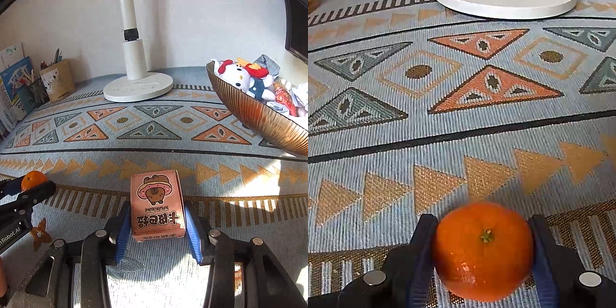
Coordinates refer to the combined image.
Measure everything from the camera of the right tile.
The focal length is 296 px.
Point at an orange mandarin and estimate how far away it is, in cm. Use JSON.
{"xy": [483, 253], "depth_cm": 9.1}
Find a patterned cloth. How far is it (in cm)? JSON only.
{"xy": [435, 124], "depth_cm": 16.9}
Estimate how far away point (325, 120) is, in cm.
17.3
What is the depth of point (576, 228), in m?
0.129
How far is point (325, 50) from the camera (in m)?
0.227
